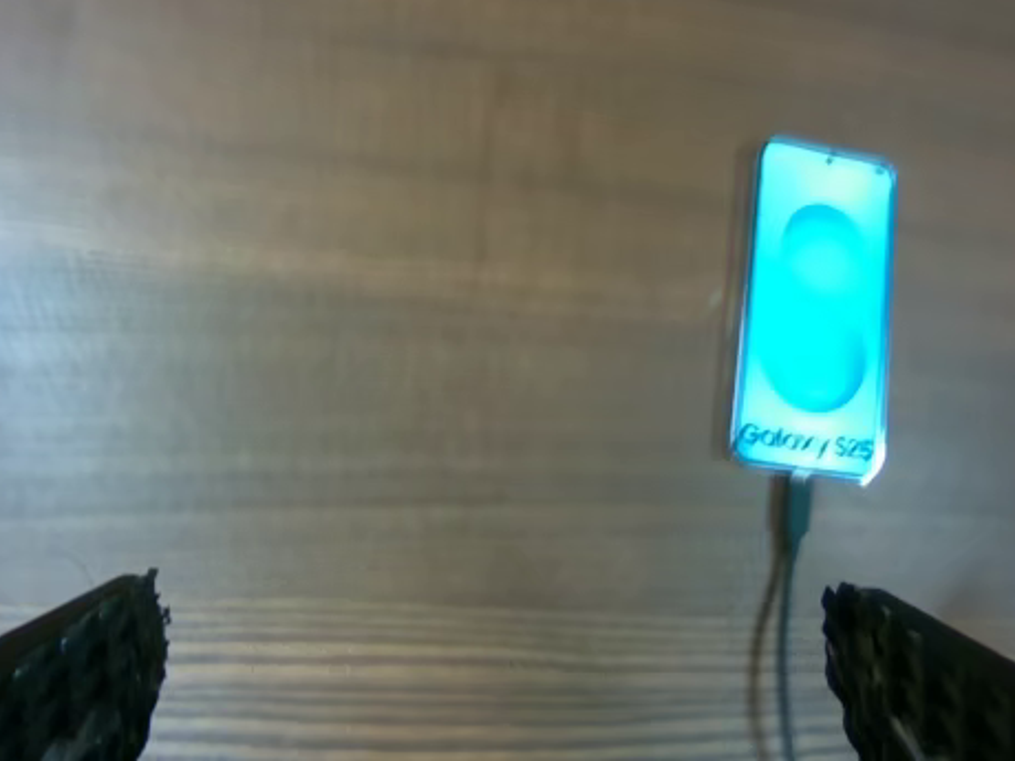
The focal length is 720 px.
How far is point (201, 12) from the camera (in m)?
0.283
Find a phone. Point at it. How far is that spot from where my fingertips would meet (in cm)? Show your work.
Where the fingertips would meet: at (503, 621), depth ~ 9.5 cm
Phone: at (810, 365), depth ~ 31.5 cm
Ahead = object depth - fingertip depth = 31.5 - 9.5 = 22.0 cm
Right of the fingertips ~ 13.3 cm
Down from the fingertips ~ -3.5 cm
Straight-line distance = sqrt(ahead**2 + right**2 + down**2) = sqrt(22.0**2 + 13.3**2 + (-3.5)**2) = 25.9 cm
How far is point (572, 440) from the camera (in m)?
0.297
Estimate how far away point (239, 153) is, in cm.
28.0
